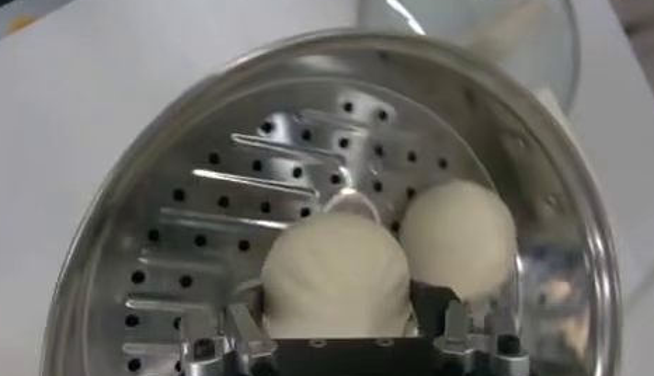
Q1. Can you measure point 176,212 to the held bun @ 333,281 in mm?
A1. The segment joining point 176,212 and the held bun @ 333,281 has a length of 96 millimeters.

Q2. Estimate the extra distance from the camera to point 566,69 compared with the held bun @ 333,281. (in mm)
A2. Along the optical axis, point 566,69 lies beyond the held bun @ 333,281 by 339 millimeters.

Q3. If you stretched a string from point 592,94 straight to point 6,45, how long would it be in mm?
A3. The real-world distance between point 592,94 and point 6,45 is approximately 613 millimeters.

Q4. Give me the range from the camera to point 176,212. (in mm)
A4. The range from the camera to point 176,212 is 249 millimeters.

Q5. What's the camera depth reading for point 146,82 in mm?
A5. The depth of point 146,82 is 389 millimeters.

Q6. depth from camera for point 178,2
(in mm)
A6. Measured from the camera, point 178,2 is 402 millimeters away.

